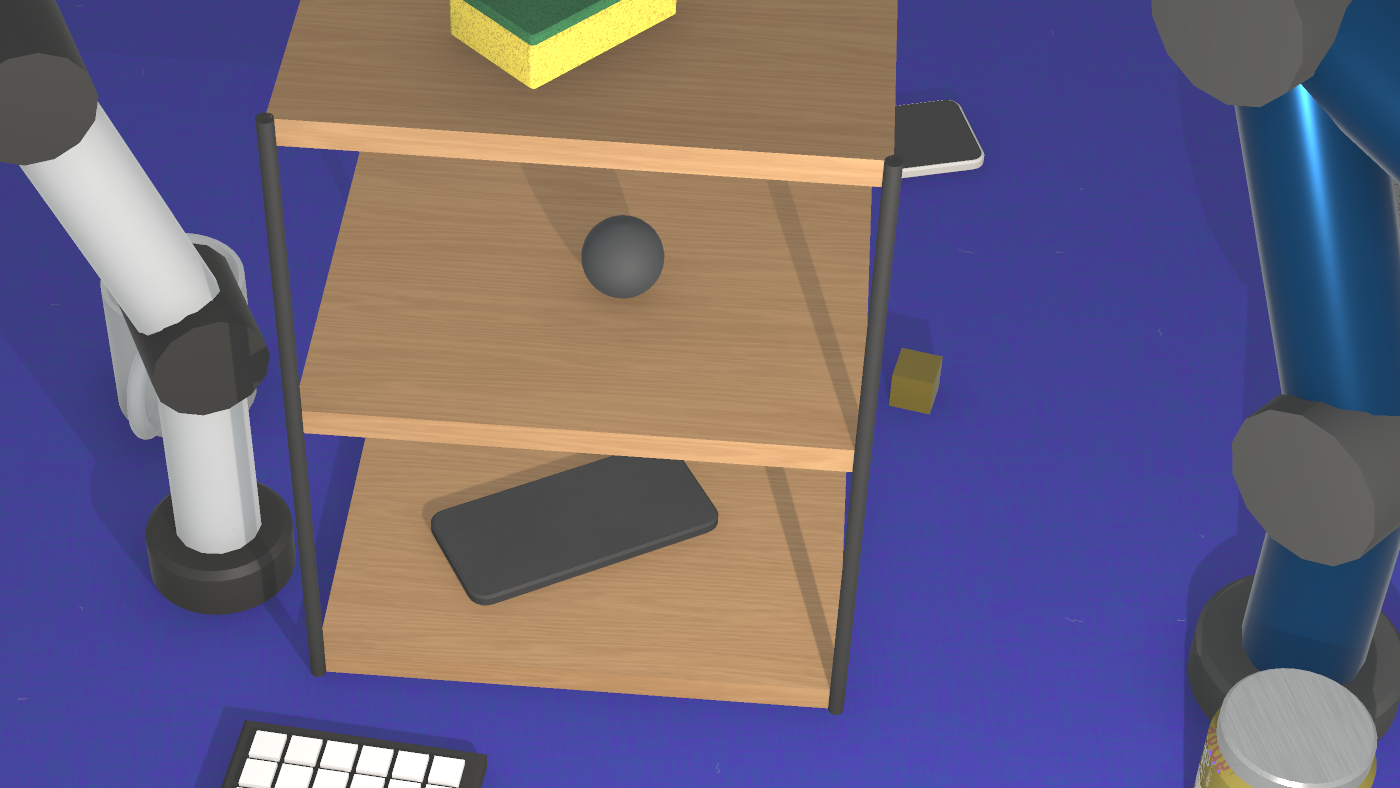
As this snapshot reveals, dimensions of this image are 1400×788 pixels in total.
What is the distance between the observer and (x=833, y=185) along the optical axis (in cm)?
146.5

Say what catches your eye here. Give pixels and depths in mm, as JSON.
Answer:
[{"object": "phone", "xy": [570, 524], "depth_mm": 1511}, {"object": "ball", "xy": [622, 256], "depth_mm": 1361}]

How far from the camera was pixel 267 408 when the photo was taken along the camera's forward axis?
1605mm

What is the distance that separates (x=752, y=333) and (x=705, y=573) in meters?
0.182

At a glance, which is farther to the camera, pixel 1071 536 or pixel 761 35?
pixel 1071 536

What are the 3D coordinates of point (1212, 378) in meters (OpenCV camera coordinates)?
(0.316, -0.010, 1.652)

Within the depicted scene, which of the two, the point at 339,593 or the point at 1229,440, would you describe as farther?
the point at 1229,440

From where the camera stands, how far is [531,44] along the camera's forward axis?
3.941ft

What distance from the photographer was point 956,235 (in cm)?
174.4

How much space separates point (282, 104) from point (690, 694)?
0.422m

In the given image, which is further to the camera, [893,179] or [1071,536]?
[1071,536]

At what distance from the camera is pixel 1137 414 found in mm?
1627

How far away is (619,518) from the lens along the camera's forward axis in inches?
59.69

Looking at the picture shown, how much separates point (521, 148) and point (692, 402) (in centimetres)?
19.3

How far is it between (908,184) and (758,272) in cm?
39.3

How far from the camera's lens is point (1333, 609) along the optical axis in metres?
1.381

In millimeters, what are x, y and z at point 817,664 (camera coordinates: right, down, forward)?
(64, 146, 1453)

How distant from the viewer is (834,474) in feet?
5.115
